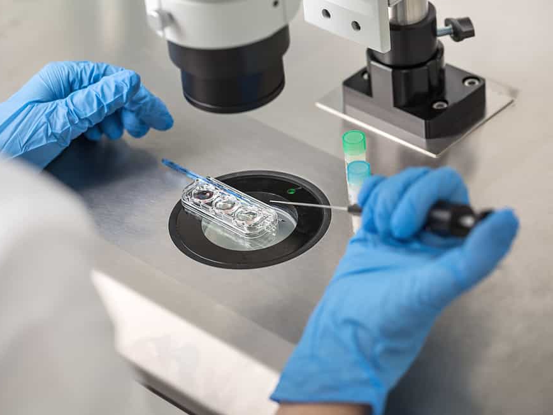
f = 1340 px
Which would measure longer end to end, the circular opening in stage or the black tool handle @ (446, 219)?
circular opening in stage
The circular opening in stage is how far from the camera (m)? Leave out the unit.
0.940
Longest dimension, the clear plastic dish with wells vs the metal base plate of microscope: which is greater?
metal base plate of microscope
